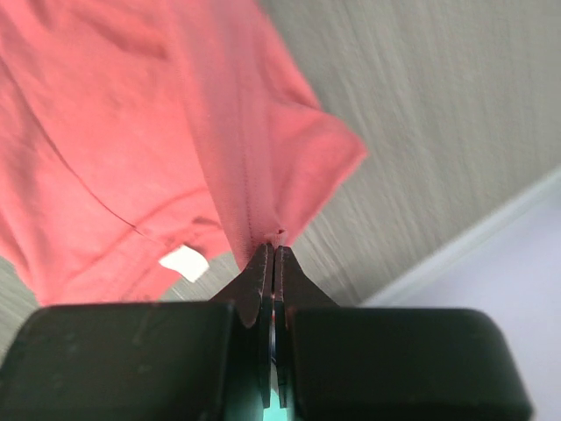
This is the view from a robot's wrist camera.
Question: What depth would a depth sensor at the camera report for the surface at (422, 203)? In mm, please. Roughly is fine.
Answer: 368 mm

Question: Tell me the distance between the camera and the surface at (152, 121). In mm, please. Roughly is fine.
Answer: 245 mm

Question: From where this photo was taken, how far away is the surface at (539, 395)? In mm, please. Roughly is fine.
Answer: 342 mm

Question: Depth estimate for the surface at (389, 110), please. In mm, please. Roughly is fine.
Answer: 310 mm

